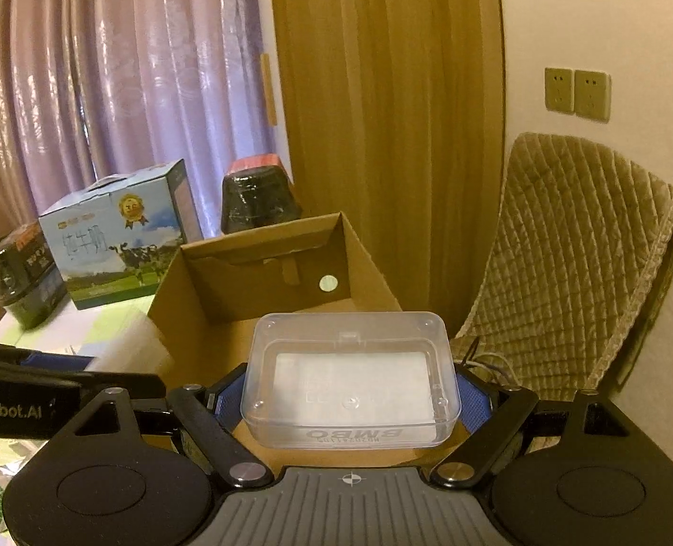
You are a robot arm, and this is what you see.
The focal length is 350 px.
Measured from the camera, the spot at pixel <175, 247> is 0.543 m away.
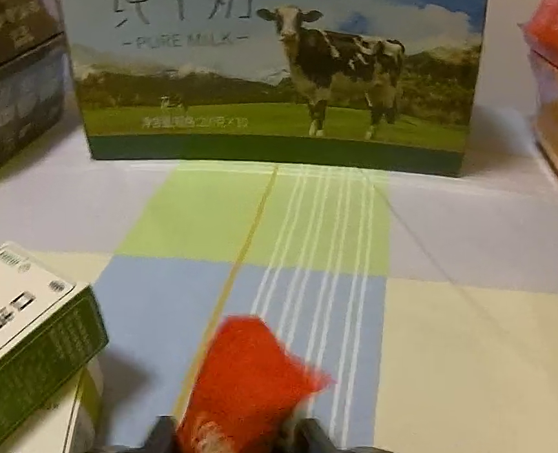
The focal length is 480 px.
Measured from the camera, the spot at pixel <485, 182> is 0.325 m away.
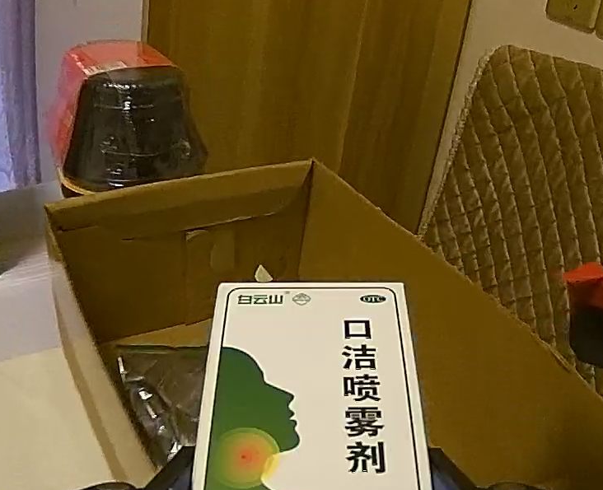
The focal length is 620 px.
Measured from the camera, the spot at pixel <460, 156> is 0.875 m away.
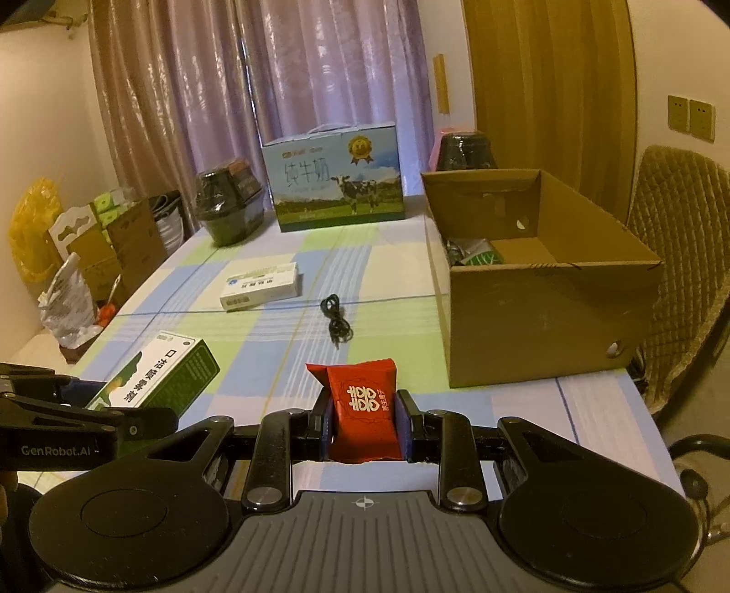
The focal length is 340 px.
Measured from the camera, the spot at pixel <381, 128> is 0.582 m away.
